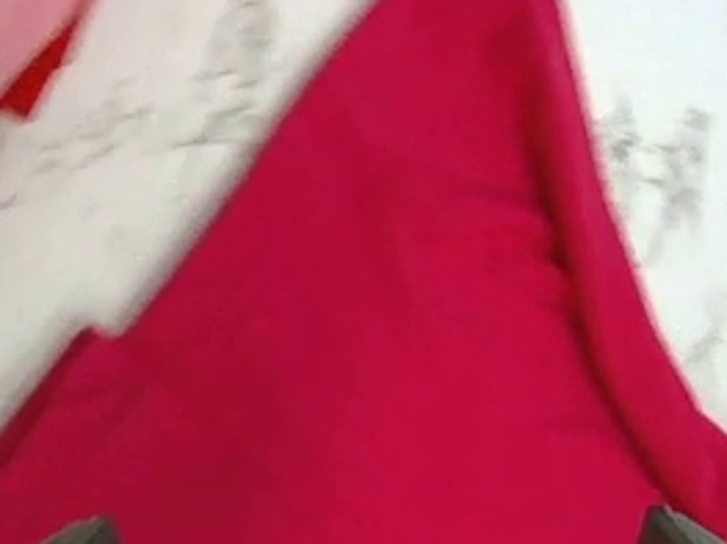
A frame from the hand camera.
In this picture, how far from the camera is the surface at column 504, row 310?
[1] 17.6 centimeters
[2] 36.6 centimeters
2
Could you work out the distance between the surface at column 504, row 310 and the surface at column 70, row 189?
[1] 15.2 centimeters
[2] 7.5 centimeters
1
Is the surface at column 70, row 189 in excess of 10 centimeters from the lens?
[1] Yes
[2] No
1
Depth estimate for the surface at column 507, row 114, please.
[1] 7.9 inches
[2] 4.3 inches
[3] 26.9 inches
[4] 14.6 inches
4
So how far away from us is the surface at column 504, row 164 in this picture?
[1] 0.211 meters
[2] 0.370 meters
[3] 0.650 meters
2
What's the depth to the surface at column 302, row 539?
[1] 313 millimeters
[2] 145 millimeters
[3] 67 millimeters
1
